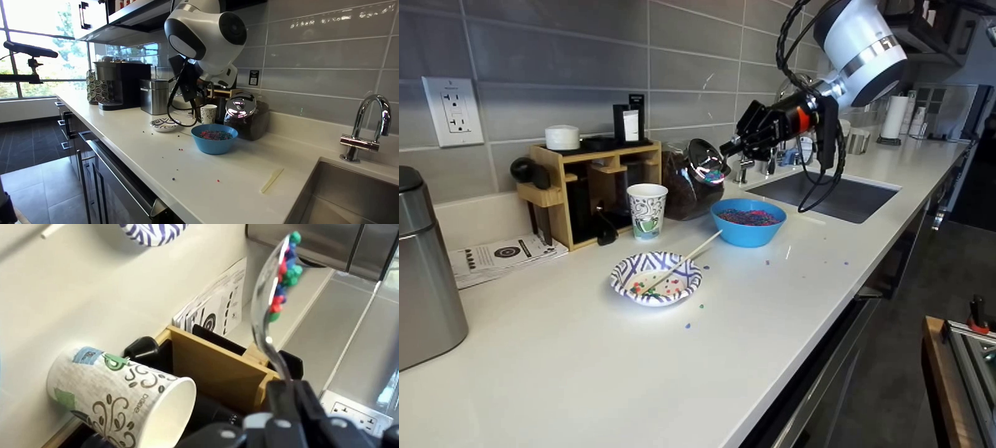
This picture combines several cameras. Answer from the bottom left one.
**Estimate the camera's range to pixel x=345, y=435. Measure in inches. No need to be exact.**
5

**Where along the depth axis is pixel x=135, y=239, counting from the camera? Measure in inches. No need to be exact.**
13

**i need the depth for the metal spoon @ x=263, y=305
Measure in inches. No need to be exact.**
7

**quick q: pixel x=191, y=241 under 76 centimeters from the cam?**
Yes.

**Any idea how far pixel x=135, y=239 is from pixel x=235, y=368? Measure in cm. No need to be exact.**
22

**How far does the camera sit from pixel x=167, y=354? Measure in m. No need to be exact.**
0.52

